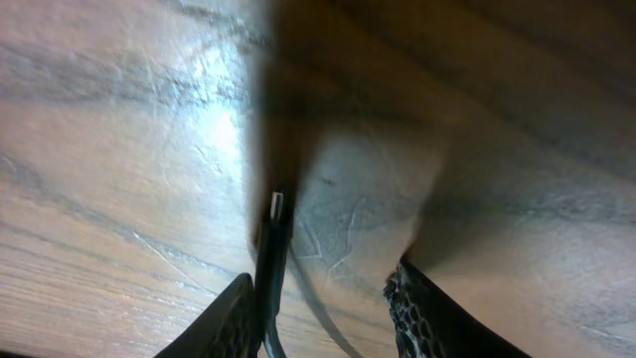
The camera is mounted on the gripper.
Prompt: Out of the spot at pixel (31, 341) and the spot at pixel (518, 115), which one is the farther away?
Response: Probably the spot at pixel (31, 341).

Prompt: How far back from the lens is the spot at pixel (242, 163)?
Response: The camera is 7.6 cm from the spot at pixel (242, 163).

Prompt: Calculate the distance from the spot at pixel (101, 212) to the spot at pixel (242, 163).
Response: Around 4.8 cm.

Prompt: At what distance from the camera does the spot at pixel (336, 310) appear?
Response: Its depth is about 11.5 cm.

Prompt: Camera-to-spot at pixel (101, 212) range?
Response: Somewhere near 9.1 cm.

